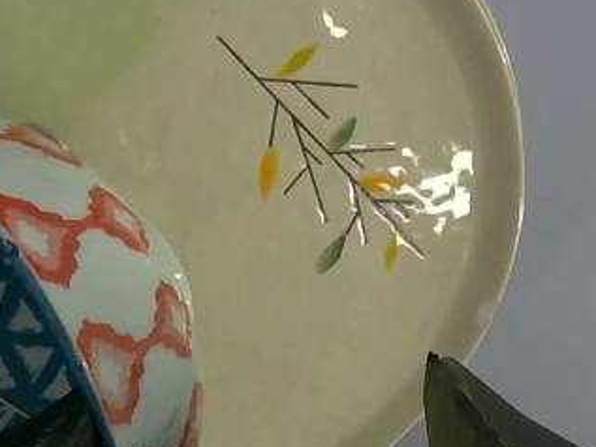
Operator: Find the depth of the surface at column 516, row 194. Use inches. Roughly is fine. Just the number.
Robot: 9
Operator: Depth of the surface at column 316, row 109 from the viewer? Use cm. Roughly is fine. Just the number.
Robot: 21
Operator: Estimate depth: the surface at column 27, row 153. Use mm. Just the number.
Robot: 126
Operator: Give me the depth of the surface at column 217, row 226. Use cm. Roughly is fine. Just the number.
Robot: 22
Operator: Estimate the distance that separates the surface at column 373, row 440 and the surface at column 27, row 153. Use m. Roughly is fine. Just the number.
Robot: 0.17
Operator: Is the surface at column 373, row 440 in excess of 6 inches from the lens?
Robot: Yes.
